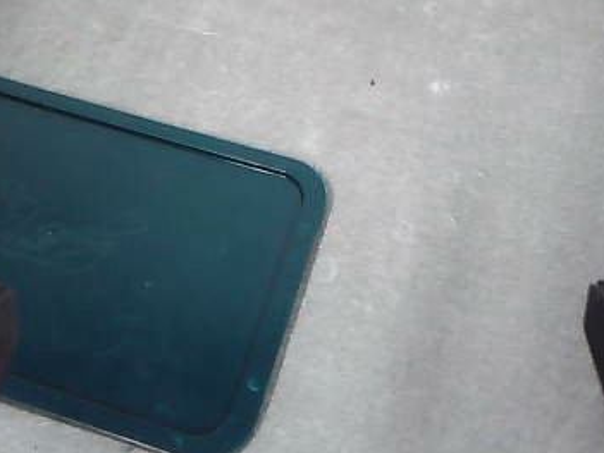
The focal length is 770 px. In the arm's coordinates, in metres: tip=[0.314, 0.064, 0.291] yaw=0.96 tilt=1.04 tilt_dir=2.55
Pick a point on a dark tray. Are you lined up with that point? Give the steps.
Dark tray: pixel (43, 252)
Spot straight below the gripper: below the picture
Offset right in the picture ≈ -0.137 m
Offset up in the picture ≈ 0.141 m
Picture right, in the arm's axes = (cos(yaw), sin(yaw)) = (cos(0.96), sin(0.96)) = (0.574, 0.819)
Picture up, in the arm's axes = (-sin(yaw), cos(yaw)) = (-0.819, 0.574)
Move = offset right × picture right + offset up × picture up = -0.137 × (0.574, 0.819) + 0.141 × (-0.819, 0.574) = (-0.194, -0.031) m
New position = tip + move = (0.314, 0.064) + (-0.194, -0.031) = (0.120, 0.033) m
Length of the move = √((-0.194)² + (-0.031)²) = 0.196 m
Lined up (within 0.02 m)? 0.196 ≥ 0.02, so no
